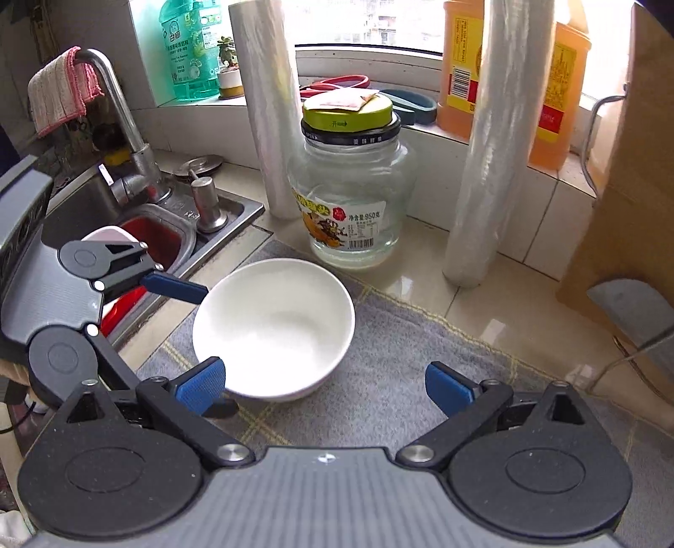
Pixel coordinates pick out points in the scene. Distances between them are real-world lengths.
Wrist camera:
How far is it from point (92,99) over to point (341,261)?
about 44.2 centimeters
How far does the camera sit from point (169,249)?
about 36.6 centimeters
Please tell me the depth of point (335,109) as seen from the camera.
about 20.2 centimeters
Distance between point (169,249) and point (156,226) please
about 7.1 centimeters
I'm trying to tell which is farther from the camera, point (276,347) or point (341,261).
point (341,261)
Estimate the camera's range to point (92,99).
about 30.2 centimeters
How far from point (276,347) is point (335,109)?
about 18.9 centimeters
How far is point (156,226) from me, looking through this camera?
about 40.3 centimeters
